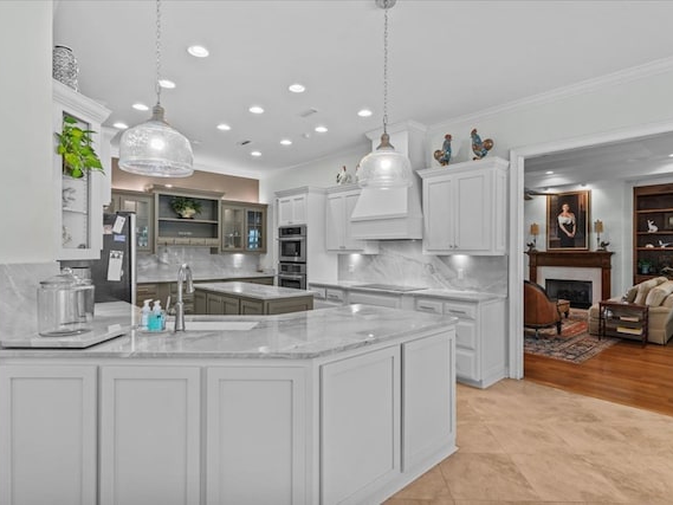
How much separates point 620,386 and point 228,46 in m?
4.85

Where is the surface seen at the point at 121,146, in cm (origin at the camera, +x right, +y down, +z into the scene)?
(-117, -58, 215)

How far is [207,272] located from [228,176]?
1.85 m

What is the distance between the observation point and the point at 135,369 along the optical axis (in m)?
1.73

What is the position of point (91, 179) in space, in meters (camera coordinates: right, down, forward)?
(-1.47, -0.44, 2.38)

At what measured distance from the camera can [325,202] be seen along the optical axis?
6104 mm

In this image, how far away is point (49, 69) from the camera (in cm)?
208

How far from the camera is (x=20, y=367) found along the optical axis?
1.76 m

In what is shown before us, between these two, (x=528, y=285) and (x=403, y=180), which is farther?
(x=528, y=285)

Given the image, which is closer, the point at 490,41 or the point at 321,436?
the point at 321,436

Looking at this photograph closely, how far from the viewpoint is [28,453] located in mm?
1761

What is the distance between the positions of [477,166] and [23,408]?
4062mm

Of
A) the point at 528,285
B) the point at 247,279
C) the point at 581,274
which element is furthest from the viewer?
the point at 581,274

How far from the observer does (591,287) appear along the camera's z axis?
8.52 metres

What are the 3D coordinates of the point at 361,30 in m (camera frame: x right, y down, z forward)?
(0.18, -1.59, 2.79)

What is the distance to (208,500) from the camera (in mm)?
1734

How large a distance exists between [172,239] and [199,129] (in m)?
1.96

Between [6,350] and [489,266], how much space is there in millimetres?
4151

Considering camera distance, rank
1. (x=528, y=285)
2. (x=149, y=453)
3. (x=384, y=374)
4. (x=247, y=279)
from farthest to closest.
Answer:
(x=247, y=279)
(x=528, y=285)
(x=384, y=374)
(x=149, y=453)

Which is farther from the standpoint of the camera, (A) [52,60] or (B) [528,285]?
(B) [528,285]

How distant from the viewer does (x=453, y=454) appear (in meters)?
2.63

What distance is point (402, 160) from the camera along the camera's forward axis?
8.95 ft

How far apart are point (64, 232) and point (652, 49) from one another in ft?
14.3
